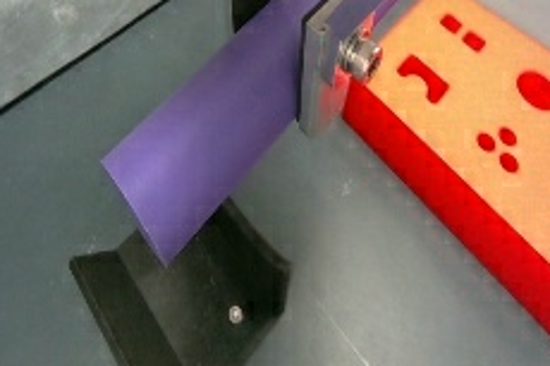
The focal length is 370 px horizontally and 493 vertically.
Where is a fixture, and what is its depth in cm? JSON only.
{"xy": [178, 312], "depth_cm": 28.2}
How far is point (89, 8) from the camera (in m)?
0.39
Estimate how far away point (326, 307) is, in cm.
29.3
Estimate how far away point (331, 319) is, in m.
0.29
